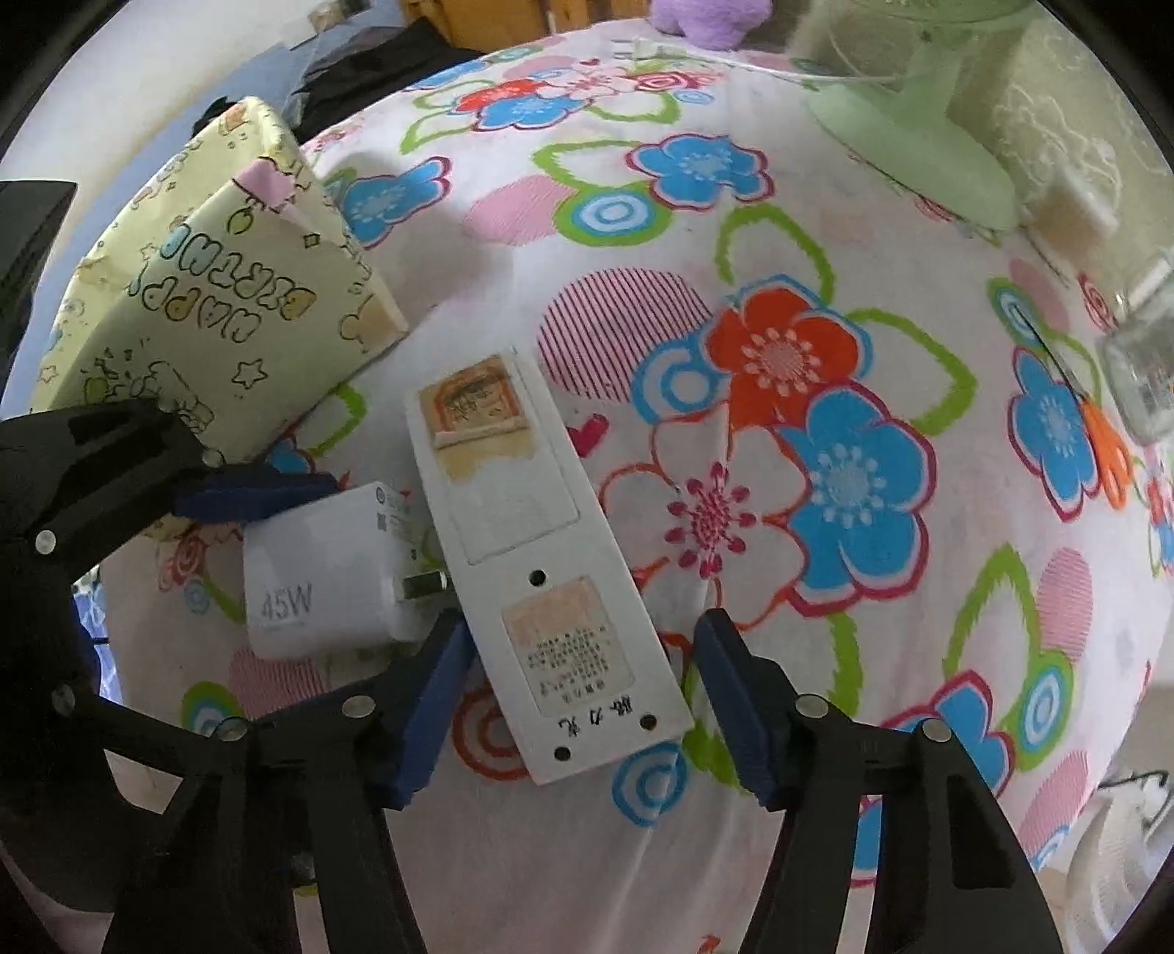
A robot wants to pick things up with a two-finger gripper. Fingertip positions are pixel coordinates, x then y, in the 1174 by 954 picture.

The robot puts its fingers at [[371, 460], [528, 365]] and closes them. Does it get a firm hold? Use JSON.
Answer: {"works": false, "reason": "off_balance"}

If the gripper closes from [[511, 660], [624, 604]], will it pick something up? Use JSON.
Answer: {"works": false, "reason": "too_narrow"}

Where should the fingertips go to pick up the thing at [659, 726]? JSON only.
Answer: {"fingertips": [[461, 670], [630, 481]]}

